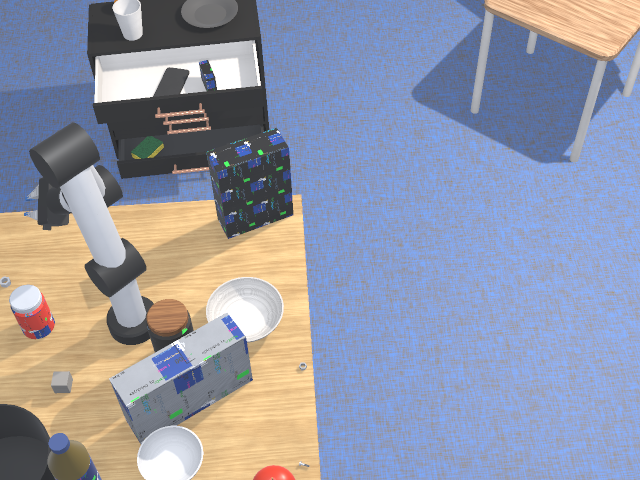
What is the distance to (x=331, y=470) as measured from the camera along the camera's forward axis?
2388mm

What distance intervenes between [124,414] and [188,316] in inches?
8.08

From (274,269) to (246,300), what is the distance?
94mm

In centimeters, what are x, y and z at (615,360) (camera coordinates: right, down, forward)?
(82.1, 33.5, 256.9)

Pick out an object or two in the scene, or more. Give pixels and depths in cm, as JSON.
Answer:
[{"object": "jar", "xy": [31, 312], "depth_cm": 171.4}, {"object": "box", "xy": [251, 182], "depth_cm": 182.1}]

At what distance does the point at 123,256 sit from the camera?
161.5 centimetres

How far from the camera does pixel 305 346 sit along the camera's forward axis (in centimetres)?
176.0

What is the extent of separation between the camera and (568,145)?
3.07 meters

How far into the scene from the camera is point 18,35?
346.9cm

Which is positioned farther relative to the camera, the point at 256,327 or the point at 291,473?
the point at 256,327

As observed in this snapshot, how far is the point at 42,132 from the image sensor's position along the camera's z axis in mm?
3155

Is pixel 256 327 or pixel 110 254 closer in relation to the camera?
pixel 110 254

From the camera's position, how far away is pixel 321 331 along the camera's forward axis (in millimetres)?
2646

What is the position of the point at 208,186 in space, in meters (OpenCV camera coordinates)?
(-0.361, -0.173, 2.991)

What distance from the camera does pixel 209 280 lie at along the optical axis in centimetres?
185.8

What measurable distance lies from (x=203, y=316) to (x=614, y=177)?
66.86 inches

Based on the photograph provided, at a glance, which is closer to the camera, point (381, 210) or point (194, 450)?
point (194, 450)

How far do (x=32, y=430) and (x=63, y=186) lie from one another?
453mm
